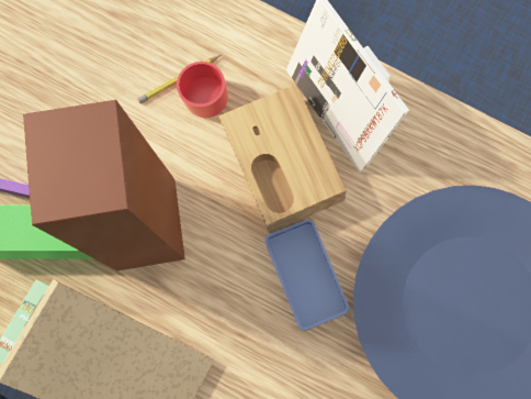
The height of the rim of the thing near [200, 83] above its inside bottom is 1.4 in.
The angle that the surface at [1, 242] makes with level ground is 0 degrees.
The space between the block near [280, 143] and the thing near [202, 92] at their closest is 0.7 in.
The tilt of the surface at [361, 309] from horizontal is 19 degrees.
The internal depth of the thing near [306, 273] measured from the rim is 0.3 in.
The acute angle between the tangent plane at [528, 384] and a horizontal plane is 20 degrees.
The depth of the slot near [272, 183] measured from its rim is 0.9 in.
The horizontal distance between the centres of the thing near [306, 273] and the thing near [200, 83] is 9.2 in.
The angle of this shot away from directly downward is 14 degrees.
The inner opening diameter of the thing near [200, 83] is 1.9 in.
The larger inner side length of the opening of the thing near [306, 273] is 4.1 in.
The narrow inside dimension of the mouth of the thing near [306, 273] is 2.0 in.
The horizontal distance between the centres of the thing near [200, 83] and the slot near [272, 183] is 5.4 in.
